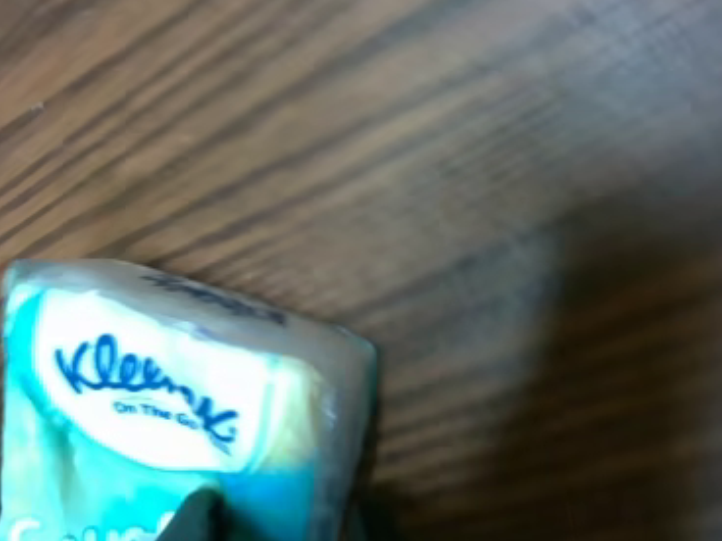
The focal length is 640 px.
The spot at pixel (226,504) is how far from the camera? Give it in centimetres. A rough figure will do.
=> 8 centimetres
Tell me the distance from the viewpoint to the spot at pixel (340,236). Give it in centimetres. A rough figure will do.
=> 10 centimetres
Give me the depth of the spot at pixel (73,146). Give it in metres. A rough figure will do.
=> 0.11 metres
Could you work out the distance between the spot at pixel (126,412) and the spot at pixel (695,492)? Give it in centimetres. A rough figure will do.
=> 8 centimetres
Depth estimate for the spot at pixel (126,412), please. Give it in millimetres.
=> 86 millimetres
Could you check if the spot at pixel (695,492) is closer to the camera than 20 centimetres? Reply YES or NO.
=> YES
